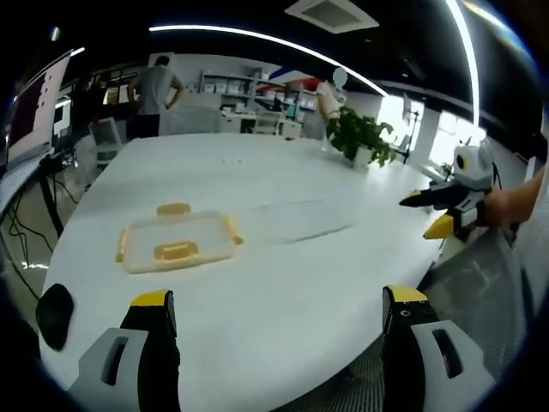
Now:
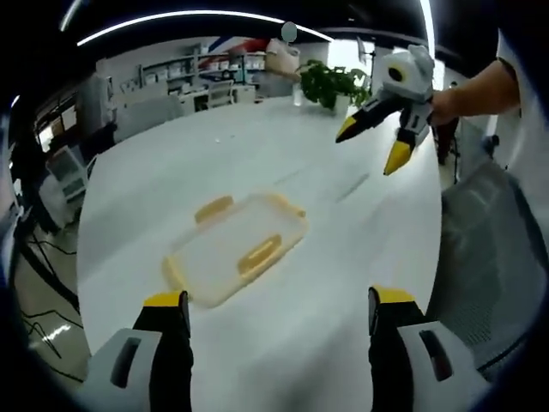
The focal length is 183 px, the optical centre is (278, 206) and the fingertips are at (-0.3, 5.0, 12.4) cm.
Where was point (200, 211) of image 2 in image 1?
[160, 207]
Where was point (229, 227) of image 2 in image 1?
[178, 229]
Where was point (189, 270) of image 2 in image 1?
[133, 243]
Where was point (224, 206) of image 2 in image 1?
[181, 211]
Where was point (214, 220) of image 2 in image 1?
[171, 219]
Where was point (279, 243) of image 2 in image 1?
[195, 251]
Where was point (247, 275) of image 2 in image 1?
[160, 263]
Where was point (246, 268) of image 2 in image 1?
[161, 256]
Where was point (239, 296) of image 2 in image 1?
[149, 275]
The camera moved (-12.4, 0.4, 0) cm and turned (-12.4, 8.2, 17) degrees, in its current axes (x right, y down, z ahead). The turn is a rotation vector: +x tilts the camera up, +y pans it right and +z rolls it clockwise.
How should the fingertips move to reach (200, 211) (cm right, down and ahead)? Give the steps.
In image 1: (160, 207)
Lens distortion: too large to triangulate
Depth by eye ~ 22.4 cm
Right of the camera ~ -10.3 cm
Down from the camera ~ 0.6 cm
Offset = (right, down, depth) - fingertips = (-10.3, 0.6, 22.4) - (-0.3, 5.0, 12.4) = (-10.0, -4.4, 10.0) cm
Between the fingers? no
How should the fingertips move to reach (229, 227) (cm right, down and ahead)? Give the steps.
In image 1: (178, 229)
Lens distortion: too large to triangulate
Depth by eye ~ 25.1 cm
Right of the camera ~ -7.0 cm
Down from the camera ~ 3.0 cm
Offset = (right, down, depth) - fingertips = (-7.0, 3.0, 25.1) - (-0.3, 5.0, 12.4) = (-6.7, -2.0, 12.7) cm
Between the fingers? no
